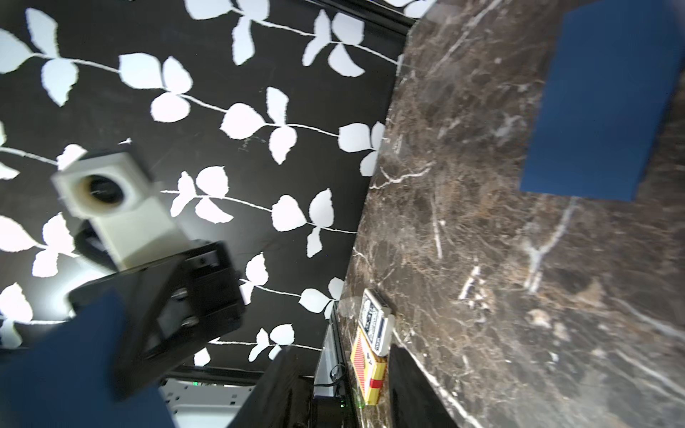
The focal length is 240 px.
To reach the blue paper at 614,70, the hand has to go right.
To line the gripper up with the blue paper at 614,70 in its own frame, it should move 17 centimetres to the right and 10 centimetres up.
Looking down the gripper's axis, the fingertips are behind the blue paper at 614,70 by 11 centimetres.
